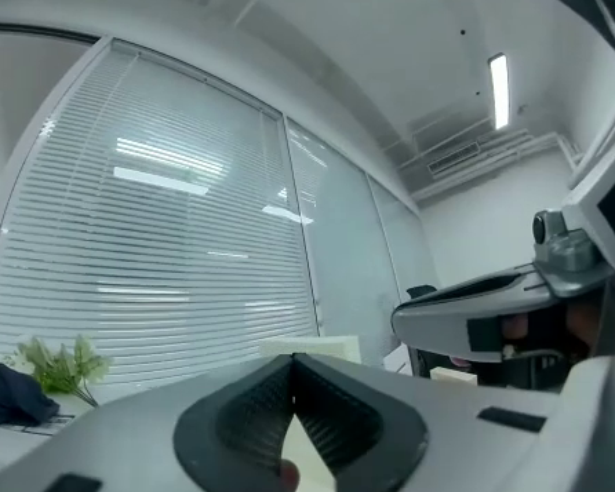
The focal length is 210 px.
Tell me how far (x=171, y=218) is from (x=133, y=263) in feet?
0.627

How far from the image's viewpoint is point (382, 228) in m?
1.874

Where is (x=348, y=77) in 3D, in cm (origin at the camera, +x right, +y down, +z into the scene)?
(47.2, -181.4, 189.5)

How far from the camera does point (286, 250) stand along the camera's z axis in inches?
35.69

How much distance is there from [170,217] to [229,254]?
0.237m

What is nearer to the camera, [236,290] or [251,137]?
[236,290]

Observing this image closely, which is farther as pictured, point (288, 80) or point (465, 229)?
point (465, 229)

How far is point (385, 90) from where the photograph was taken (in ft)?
6.799

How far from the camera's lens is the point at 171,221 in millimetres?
580

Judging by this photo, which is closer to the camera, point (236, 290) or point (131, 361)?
point (131, 361)

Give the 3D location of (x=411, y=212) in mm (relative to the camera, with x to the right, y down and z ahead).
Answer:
(1646, -522, 3128)

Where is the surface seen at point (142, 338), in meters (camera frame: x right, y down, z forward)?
(-0.426, 0.244, 0.419)

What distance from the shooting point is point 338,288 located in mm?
1073

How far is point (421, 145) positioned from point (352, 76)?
5.820 feet

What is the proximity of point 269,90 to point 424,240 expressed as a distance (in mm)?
3062

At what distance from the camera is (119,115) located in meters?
0.511

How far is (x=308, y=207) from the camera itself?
1116 mm

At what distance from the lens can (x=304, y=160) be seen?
125.8cm

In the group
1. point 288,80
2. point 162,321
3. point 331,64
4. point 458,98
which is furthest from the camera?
point 458,98

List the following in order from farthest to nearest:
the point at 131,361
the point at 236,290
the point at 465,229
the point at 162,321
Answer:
the point at 465,229 → the point at 236,290 → the point at 162,321 → the point at 131,361

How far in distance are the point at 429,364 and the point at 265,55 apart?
2765 millimetres

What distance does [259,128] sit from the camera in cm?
107.0

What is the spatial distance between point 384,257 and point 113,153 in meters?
1.765
